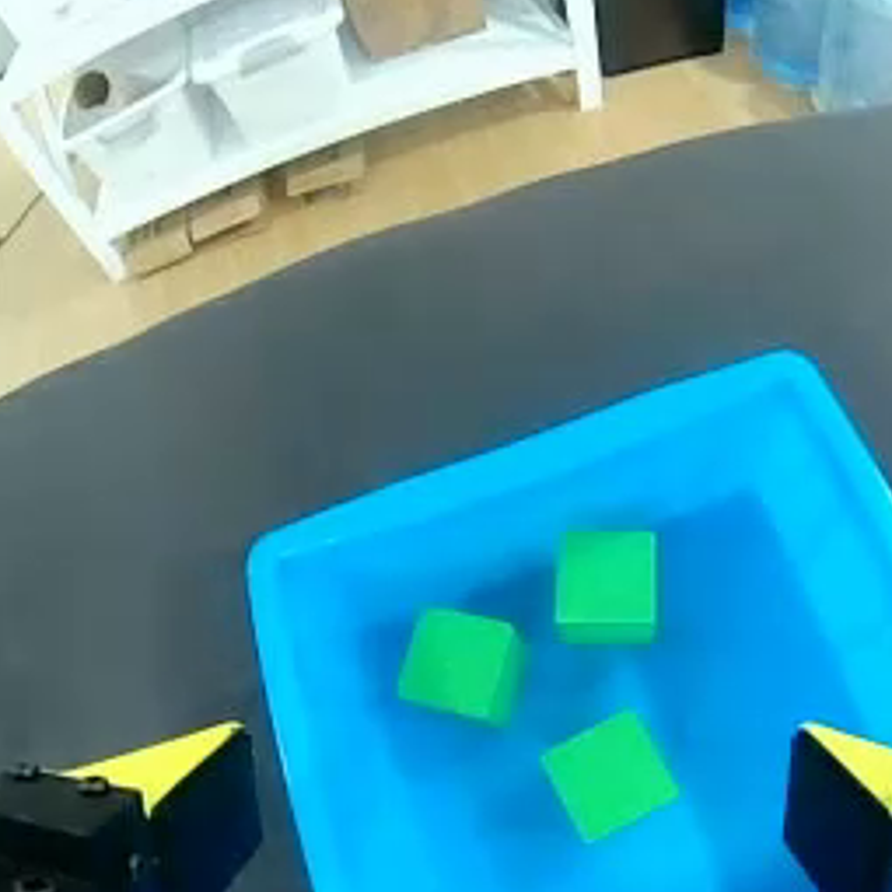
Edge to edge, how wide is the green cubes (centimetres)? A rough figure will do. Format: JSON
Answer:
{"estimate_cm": 3}
